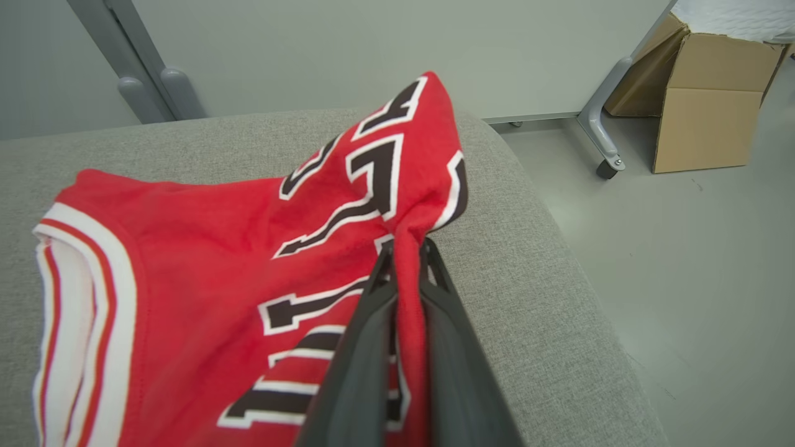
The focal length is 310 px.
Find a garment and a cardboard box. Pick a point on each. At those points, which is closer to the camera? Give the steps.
Garment: at (205, 277), depth ≈ 17.9 cm
Cardboard box: at (697, 82), depth ≈ 81.1 cm
Comparison: 17.9 < 81.1
Answer: garment
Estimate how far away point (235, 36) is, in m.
0.43
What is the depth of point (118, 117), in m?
0.48
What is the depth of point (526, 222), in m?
0.26
